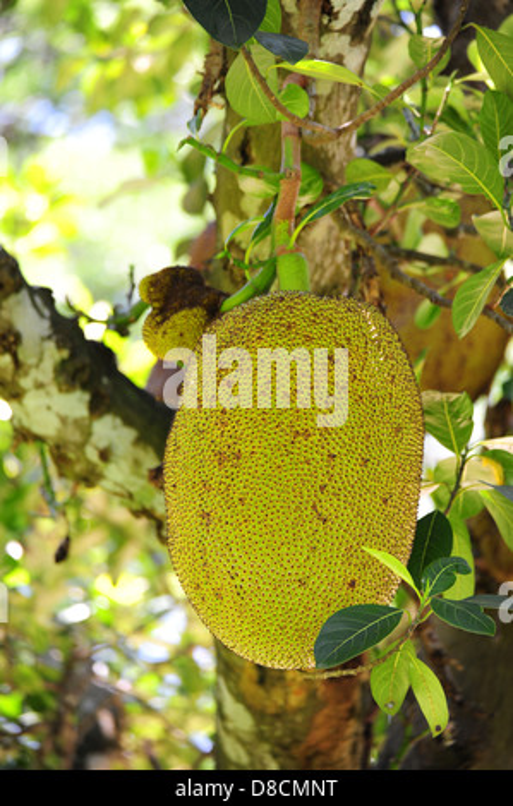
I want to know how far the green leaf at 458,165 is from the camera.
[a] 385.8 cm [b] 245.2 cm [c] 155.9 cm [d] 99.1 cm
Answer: [c] 155.9 cm
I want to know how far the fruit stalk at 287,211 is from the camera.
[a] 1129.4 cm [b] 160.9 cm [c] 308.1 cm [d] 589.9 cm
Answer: [b] 160.9 cm
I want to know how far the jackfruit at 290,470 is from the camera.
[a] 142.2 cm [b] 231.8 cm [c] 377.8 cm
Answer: [a] 142.2 cm
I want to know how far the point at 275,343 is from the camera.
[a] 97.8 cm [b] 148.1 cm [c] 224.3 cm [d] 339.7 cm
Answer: [b] 148.1 cm
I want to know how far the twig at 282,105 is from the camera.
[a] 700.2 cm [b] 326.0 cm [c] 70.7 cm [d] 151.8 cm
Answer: [d] 151.8 cm
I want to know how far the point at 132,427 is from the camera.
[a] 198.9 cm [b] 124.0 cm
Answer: [a] 198.9 cm
